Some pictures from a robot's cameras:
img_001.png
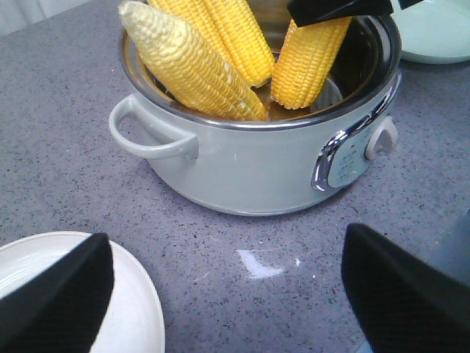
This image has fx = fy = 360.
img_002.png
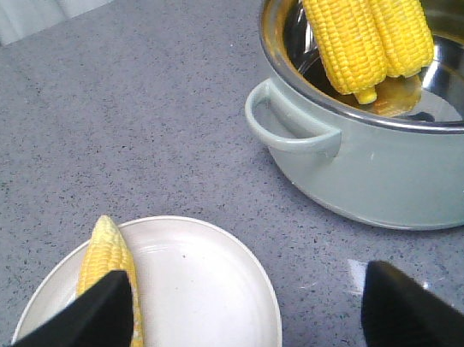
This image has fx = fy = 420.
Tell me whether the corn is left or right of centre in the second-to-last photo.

right

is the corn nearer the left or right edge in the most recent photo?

right

